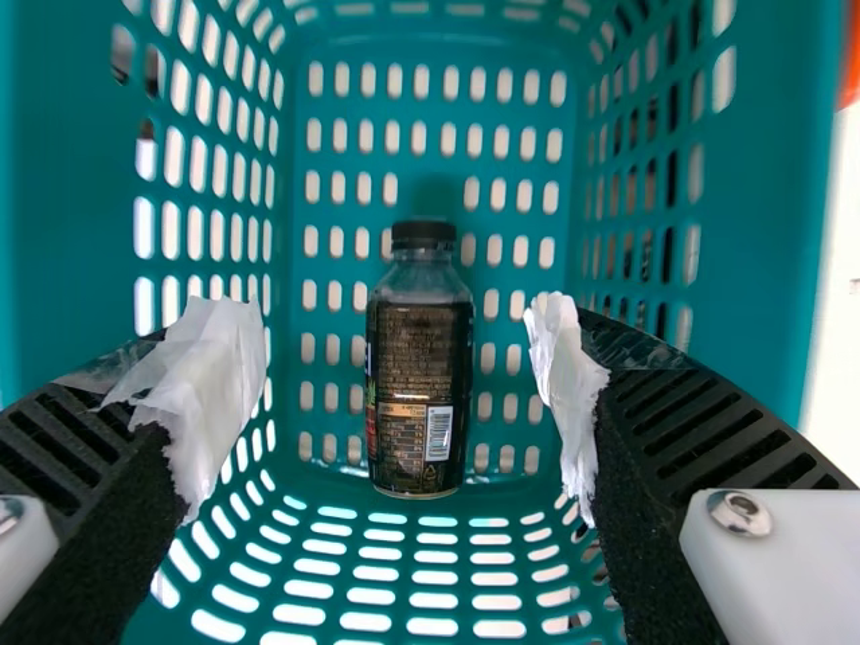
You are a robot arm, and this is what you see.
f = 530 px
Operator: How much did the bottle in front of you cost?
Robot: I can't tell the bottle's price from this photo.
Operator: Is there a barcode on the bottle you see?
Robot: Yes, there is a barcode on the bottle's label.
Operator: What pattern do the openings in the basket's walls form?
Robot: Rows of rounded slots
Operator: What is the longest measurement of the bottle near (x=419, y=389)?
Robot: 16.3 cm
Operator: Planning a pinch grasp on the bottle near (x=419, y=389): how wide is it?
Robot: 6.1 cm
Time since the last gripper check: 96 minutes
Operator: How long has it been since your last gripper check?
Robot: It has been 96 minutes since my last gripper check.
